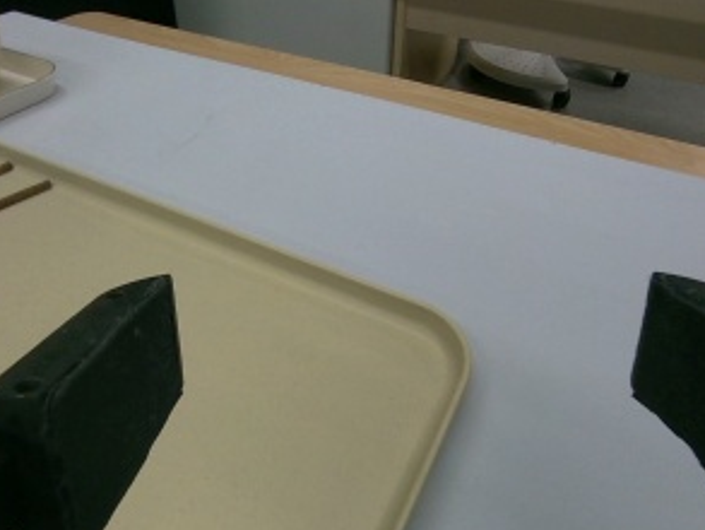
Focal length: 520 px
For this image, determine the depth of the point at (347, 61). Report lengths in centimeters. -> Roughly 154.1 centimeters.
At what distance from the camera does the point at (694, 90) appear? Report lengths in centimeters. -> Roughly 187.1 centimeters from the viewpoint.
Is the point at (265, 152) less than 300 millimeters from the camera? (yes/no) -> No
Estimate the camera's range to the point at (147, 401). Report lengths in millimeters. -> The camera is 79 millimeters from the point at (147, 401).
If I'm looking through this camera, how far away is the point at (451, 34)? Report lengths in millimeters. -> It's 1406 millimeters away.
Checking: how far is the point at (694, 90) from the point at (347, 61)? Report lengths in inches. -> I'd say 51.2 inches.
